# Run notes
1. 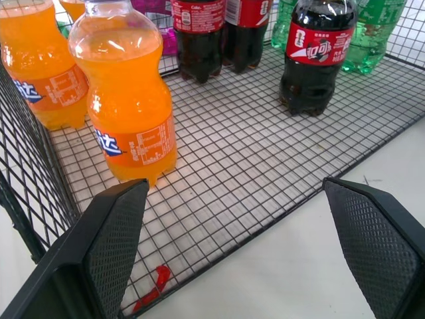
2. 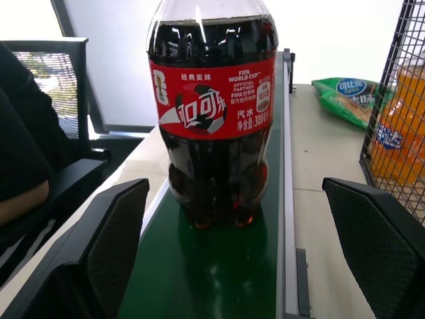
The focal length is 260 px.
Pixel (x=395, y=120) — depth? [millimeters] 256 millimetres
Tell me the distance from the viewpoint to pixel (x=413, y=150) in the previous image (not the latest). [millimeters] 264 millimetres
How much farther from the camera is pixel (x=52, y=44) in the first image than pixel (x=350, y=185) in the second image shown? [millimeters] 145 millimetres
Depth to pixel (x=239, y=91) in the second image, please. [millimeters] 113 millimetres
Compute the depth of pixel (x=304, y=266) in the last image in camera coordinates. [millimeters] 134 millimetres
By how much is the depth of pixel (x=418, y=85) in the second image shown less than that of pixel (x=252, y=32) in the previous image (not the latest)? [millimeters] 88 millimetres
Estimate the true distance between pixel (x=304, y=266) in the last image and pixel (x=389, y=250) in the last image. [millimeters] 77 millimetres
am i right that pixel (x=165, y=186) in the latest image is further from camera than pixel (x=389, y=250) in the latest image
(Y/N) Y
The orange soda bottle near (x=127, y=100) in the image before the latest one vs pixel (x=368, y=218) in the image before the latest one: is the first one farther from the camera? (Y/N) Y
